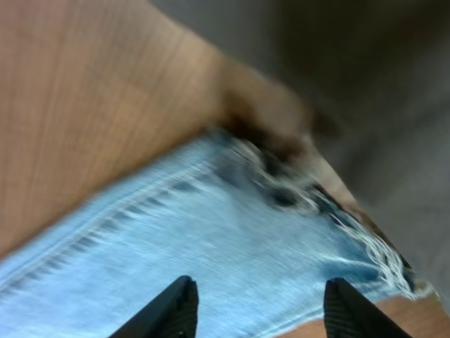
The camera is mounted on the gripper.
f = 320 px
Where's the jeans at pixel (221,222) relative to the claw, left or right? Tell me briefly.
That's left.
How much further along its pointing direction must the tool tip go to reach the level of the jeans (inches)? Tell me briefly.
Still 2.2 in.
